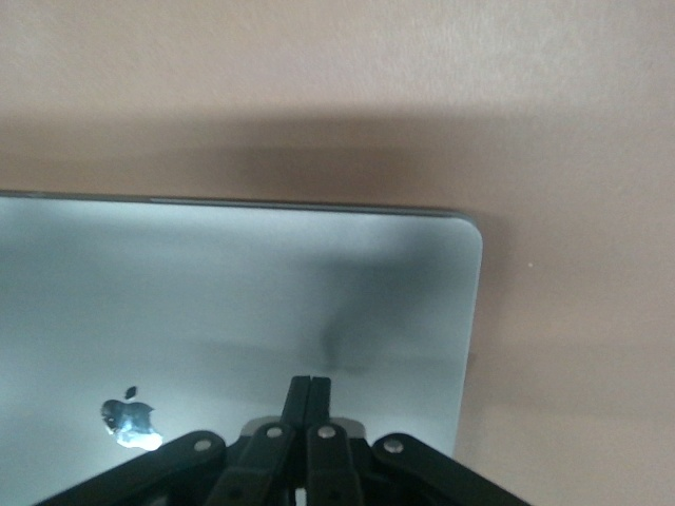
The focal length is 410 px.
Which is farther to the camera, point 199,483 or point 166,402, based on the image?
point 166,402

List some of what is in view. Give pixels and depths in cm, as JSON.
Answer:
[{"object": "lid", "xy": [233, 296], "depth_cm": 16.4}]

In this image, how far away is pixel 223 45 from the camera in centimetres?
14.2

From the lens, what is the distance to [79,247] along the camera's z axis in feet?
0.554

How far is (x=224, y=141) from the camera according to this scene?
0.504 ft

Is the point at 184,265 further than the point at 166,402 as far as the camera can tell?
No

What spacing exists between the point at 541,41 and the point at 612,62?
0.90 inches

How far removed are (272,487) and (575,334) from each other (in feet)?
0.423

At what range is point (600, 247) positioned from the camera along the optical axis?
146 millimetres

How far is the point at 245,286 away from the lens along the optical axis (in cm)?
16.1

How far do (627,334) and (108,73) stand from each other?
221mm

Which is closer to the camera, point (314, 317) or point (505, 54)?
point (505, 54)

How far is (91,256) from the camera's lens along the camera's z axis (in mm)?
169

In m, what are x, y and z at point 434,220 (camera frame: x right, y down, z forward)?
(0.032, -0.012, 0.141)

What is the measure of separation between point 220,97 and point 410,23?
71 millimetres

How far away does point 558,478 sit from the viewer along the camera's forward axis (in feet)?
0.601

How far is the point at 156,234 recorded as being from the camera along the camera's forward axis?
0.528ft

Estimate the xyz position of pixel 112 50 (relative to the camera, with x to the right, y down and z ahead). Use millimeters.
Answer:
(-84, -75, 148)
